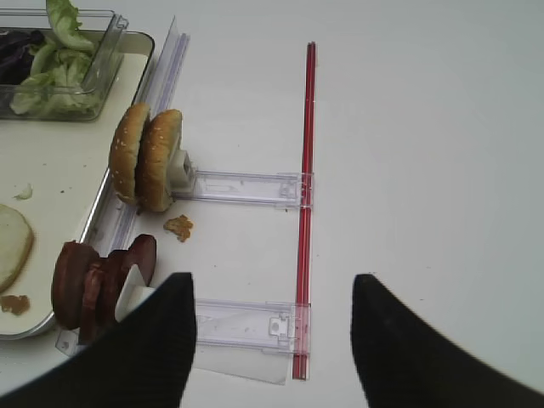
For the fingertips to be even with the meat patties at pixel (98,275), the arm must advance 15 cm.
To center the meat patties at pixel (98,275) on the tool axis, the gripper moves 12 cm to the left and 9 cm down.
